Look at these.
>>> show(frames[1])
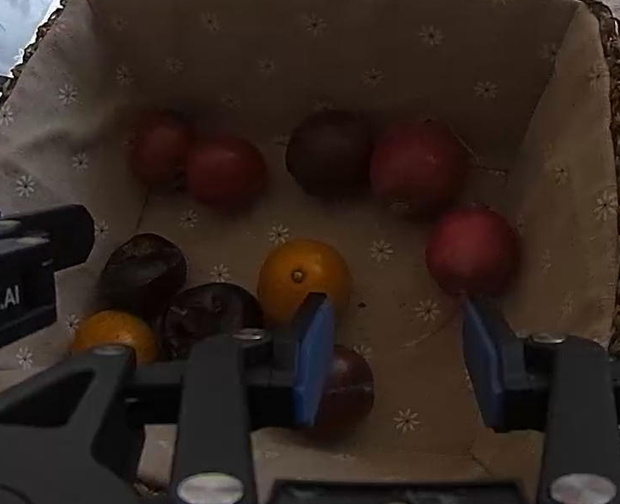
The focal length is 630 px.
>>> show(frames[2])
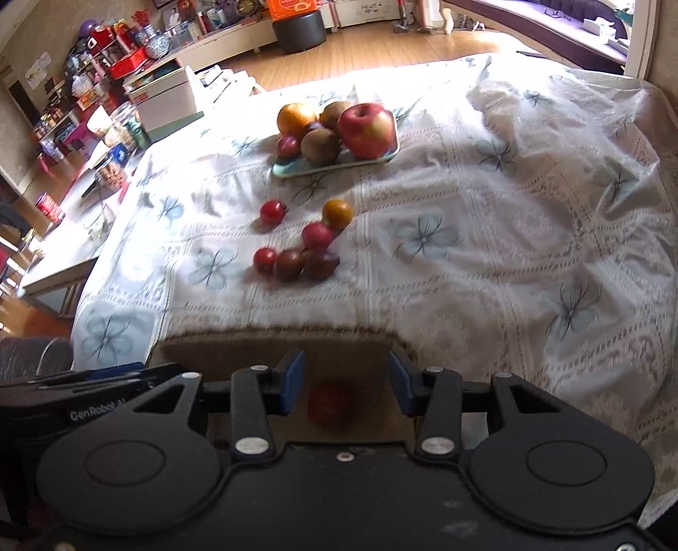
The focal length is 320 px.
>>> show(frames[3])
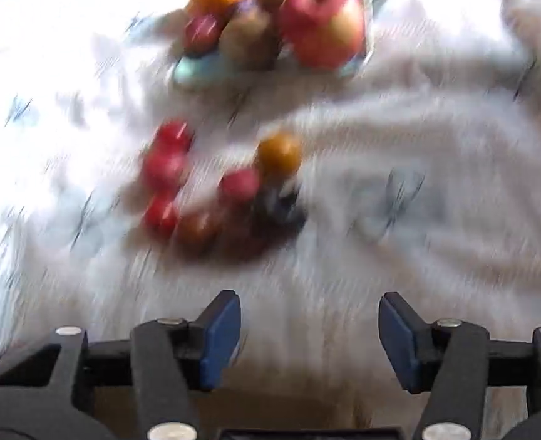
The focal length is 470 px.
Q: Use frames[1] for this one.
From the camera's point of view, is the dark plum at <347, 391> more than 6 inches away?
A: yep
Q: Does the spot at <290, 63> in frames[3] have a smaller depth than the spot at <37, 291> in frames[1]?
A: nope
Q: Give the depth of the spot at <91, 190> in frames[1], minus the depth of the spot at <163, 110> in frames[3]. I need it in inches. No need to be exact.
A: -6 inches
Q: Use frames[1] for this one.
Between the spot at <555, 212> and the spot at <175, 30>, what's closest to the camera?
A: the spot at <555, 212>
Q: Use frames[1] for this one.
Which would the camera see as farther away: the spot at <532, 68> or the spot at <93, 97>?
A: the spot at <93, 97>
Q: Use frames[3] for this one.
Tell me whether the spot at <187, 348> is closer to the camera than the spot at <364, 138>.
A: yep
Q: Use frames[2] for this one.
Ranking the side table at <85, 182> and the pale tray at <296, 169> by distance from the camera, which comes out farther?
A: the side table
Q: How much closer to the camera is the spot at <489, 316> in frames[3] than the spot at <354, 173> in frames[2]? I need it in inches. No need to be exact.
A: 5 inches
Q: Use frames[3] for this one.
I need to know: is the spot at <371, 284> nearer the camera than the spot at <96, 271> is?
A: yep
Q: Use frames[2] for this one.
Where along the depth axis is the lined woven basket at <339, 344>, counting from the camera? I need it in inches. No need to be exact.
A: about 8 inches
